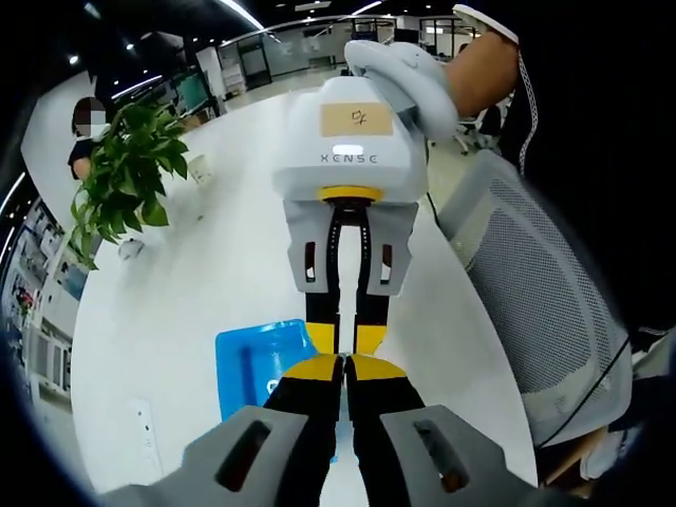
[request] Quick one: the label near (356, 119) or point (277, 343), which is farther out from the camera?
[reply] point (277, 343)
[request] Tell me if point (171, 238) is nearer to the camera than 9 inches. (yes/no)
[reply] No
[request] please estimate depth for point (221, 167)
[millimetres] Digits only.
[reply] 605
